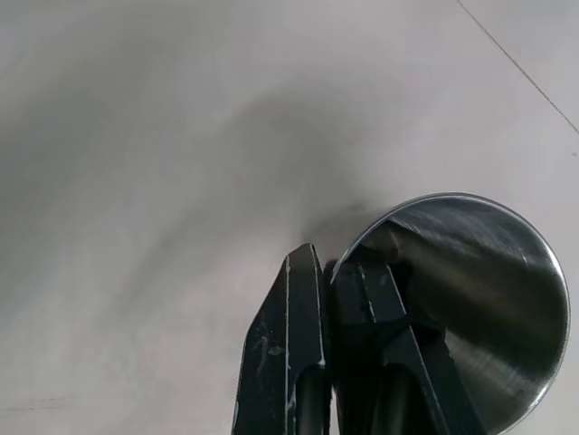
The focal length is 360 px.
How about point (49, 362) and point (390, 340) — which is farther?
point (49, 362)

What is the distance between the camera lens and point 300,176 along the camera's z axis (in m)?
0.162

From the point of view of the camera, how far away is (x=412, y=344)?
0.200 feet

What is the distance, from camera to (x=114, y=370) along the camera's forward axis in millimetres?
128

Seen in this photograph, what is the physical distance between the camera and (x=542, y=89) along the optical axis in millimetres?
227

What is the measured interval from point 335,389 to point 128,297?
95mm

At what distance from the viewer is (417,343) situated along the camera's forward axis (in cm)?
6.2

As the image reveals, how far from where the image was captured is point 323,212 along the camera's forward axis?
0.531 ft

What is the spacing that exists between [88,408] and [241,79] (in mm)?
144

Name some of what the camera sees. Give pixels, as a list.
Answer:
- metal cup (471, 289)

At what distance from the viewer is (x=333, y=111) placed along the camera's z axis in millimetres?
174

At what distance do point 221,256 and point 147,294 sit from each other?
0.031 metres

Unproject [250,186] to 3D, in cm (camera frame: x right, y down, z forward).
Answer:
(-1.6, -1.4, 15.5)

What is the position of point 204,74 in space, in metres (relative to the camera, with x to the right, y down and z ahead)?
(-0.037, -0.064, 0.158)

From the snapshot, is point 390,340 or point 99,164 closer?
point 390,340

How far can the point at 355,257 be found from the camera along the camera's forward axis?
0.081 m

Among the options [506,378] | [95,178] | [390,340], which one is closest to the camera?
[390,340]

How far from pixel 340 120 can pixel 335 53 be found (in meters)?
0.037
